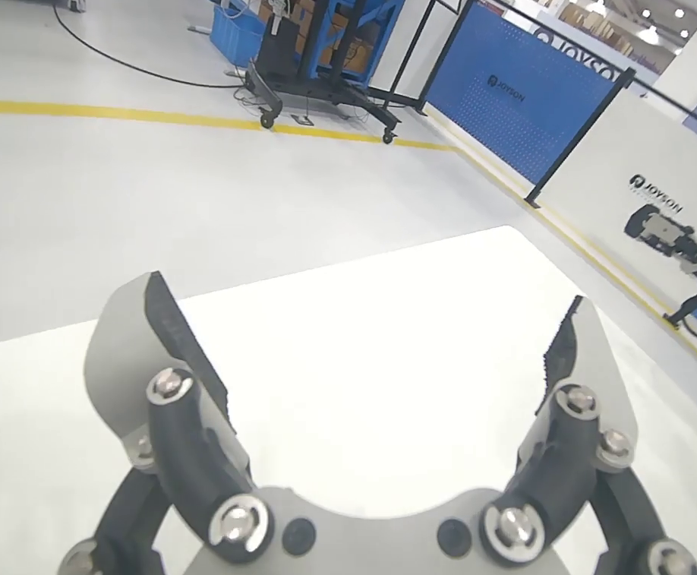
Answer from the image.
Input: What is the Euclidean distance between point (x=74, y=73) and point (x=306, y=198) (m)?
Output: Approx. 1.210 m.
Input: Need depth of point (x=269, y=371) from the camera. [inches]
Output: Approx. 11.8 in.
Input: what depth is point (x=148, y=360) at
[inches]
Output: Approx. 3.5 in.
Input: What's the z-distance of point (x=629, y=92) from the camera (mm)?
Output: Approx. 2298 mm.
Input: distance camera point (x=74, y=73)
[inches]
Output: Approx. 65.4 in.
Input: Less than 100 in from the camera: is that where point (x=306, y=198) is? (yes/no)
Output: Yes.
